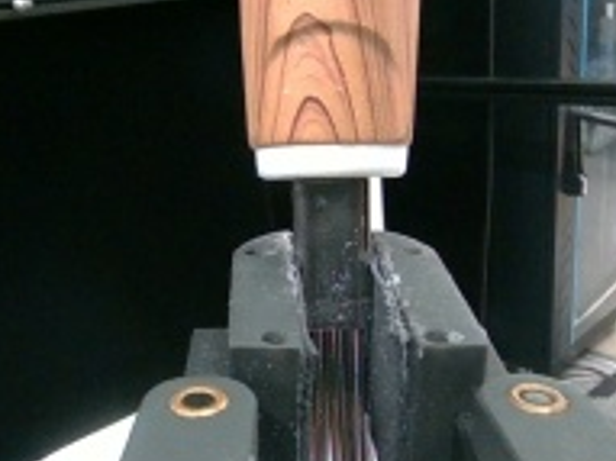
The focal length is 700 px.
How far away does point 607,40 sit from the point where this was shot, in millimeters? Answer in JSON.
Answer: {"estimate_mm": 1745}
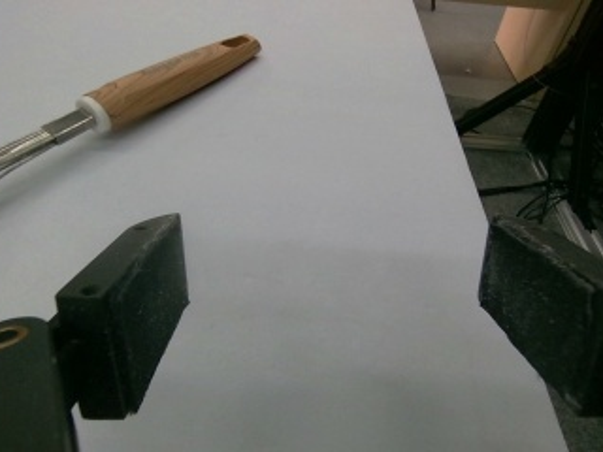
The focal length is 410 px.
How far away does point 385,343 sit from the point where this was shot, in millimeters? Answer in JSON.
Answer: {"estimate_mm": 134}
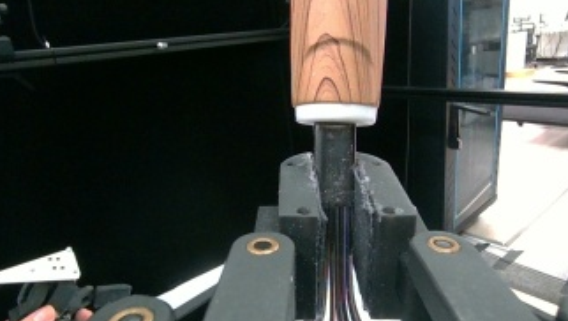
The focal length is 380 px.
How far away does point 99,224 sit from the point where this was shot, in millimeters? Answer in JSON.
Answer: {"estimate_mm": 1118}
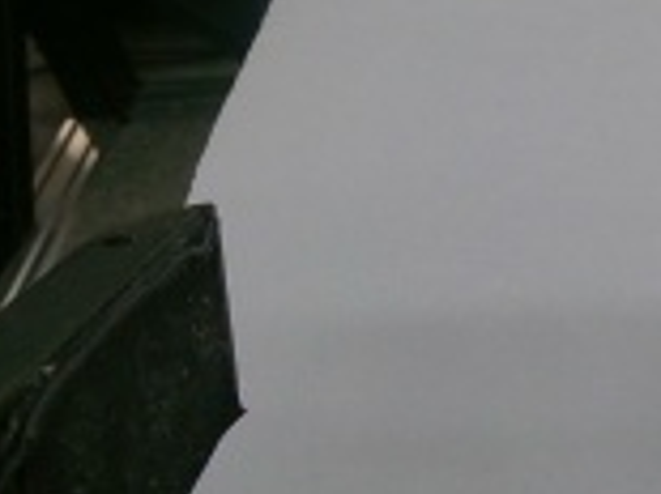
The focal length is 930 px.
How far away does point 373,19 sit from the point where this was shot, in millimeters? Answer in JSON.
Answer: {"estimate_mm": 243}
